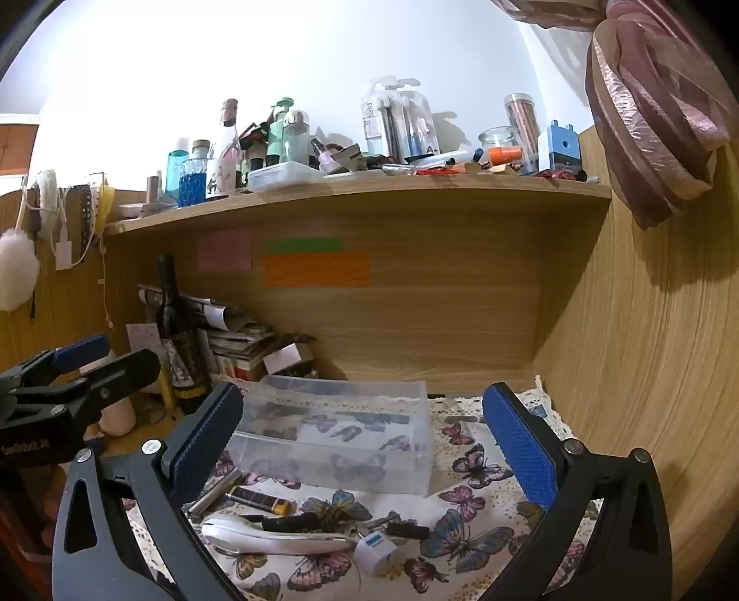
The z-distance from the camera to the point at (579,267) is 30 cm.
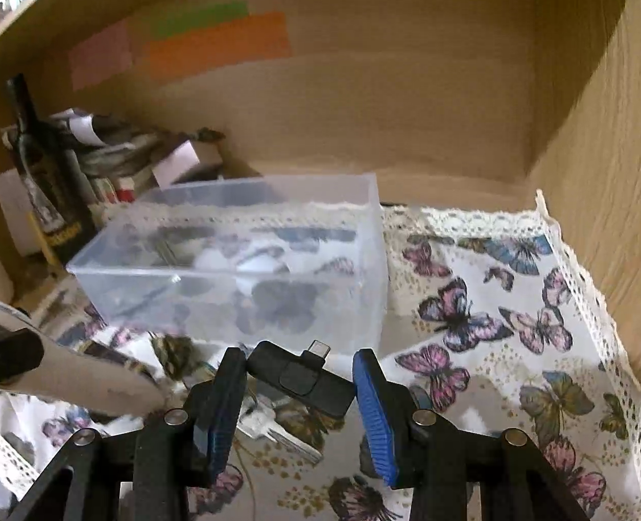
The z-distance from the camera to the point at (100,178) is 33 cm.
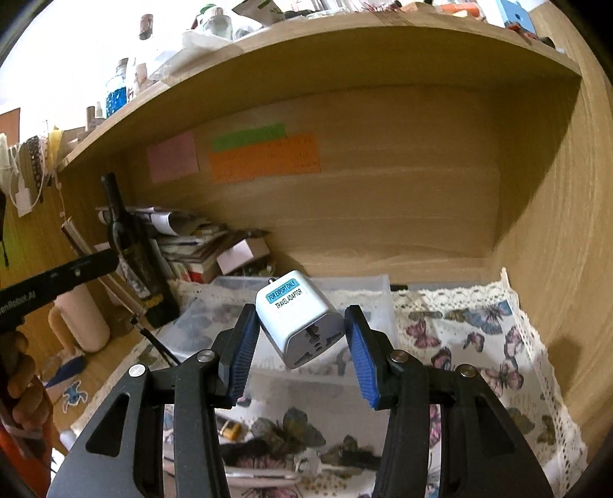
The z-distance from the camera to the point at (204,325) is 36 cm.
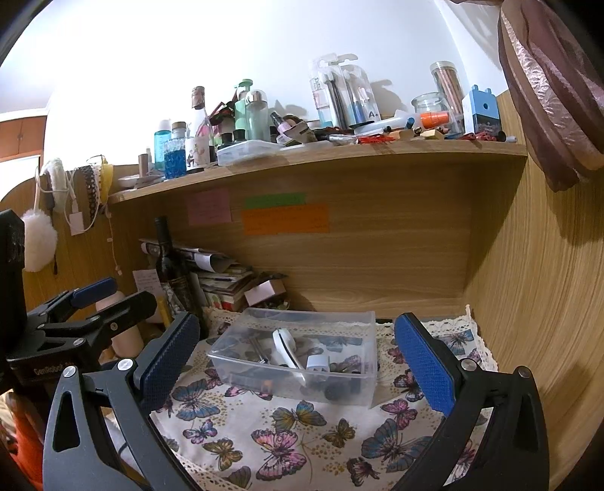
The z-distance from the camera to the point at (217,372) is 33 cm.
